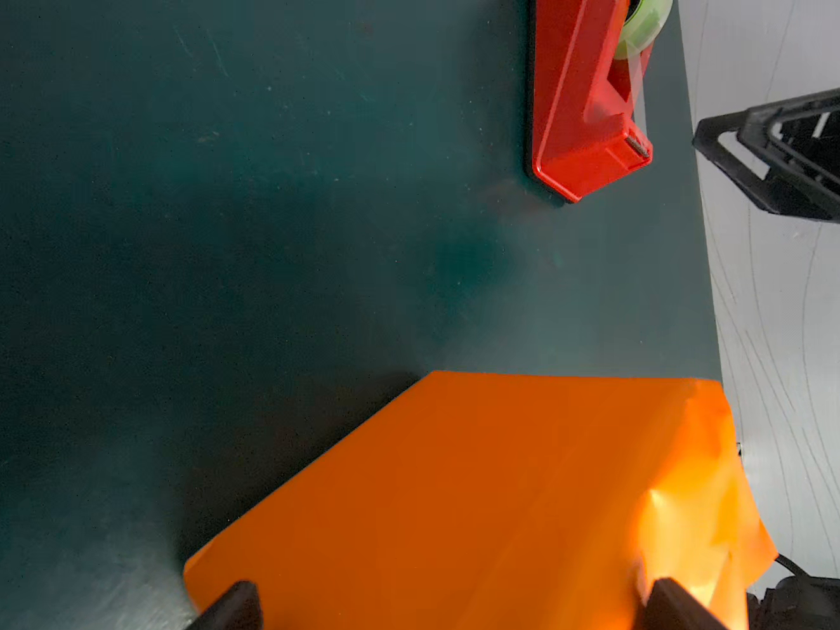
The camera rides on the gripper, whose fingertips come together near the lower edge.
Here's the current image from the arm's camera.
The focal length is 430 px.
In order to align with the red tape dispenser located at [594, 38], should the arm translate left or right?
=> Right
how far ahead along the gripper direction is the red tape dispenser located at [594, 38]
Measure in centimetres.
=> 26.3 centimetres
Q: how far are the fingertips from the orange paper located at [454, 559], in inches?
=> 0.4 inches
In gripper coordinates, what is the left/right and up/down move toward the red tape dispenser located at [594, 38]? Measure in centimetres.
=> 9.0 centimetres to the right, then 14.2 centimetres up
